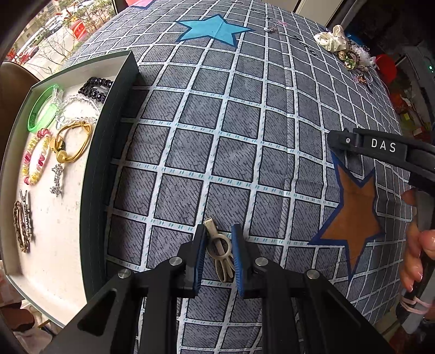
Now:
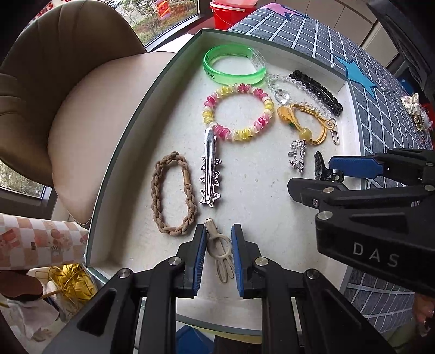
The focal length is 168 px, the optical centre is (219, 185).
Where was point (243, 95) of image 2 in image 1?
[41, 140]
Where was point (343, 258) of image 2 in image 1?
on the gripper
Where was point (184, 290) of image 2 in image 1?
on the gripper
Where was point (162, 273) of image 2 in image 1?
on the gripper
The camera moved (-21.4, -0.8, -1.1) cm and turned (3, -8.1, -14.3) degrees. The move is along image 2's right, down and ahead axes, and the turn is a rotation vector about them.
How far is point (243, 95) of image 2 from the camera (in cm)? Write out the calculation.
In image 1: (41, 140)
Lens distortion: too large to triangulate
Depth by eye ≈ 15.8 cm
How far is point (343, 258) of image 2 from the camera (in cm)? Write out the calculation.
In image 1: it moves with the camera, so can't triangulate
Depth by eye ≈ 4.9 cm
